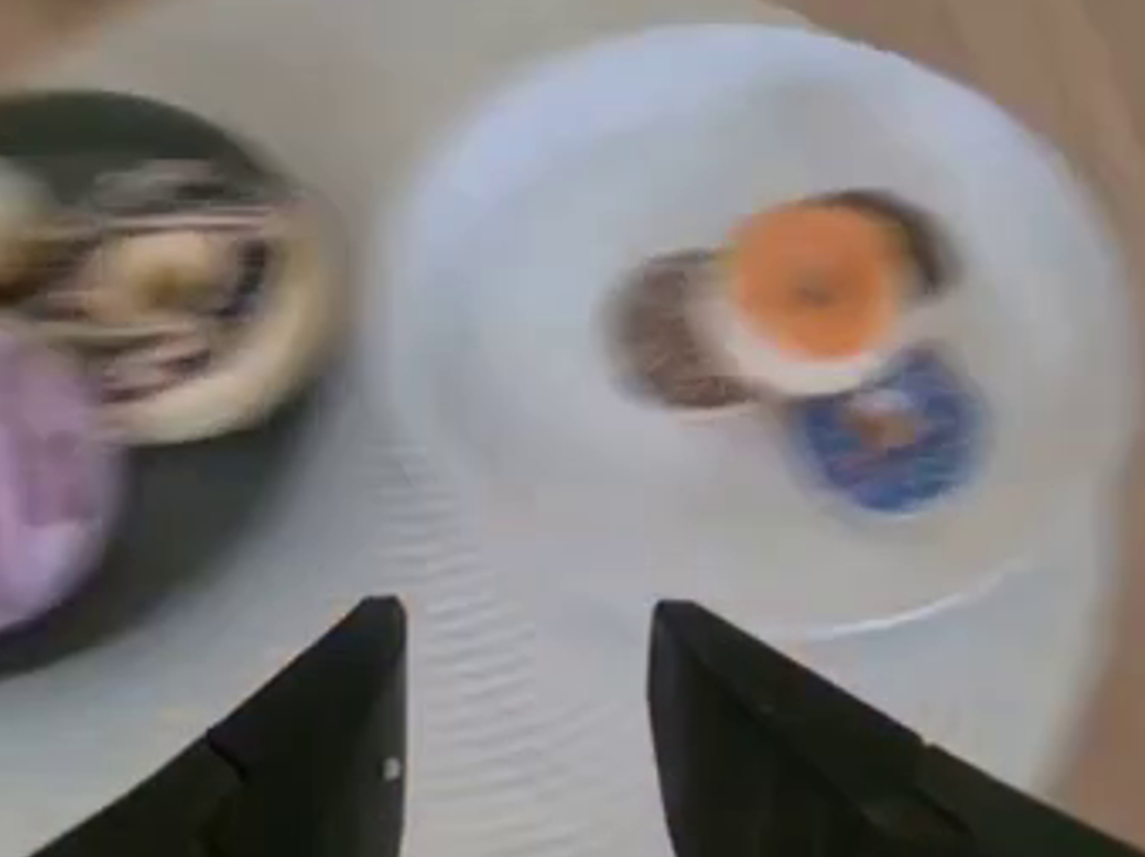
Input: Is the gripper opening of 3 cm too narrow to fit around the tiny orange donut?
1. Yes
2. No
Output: 1
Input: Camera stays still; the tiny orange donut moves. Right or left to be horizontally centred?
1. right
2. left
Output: 2
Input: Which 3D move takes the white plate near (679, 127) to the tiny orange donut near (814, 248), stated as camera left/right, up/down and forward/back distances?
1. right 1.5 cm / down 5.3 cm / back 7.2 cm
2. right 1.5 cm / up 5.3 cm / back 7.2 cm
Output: 1
